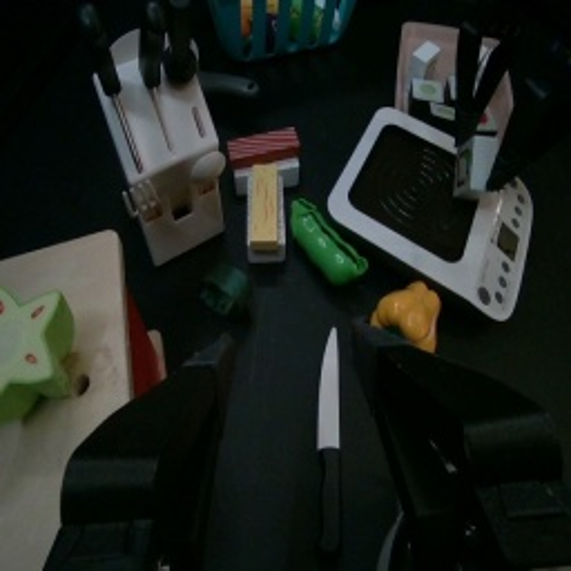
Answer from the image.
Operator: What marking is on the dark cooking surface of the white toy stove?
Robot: It has a pattern of curved, concentric lines.
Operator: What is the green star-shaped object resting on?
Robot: a light-coloured board
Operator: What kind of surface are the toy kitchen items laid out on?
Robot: They are laid out on a dark, black surface.
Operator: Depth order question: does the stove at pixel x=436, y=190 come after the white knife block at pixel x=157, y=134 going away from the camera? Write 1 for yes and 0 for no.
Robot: 1
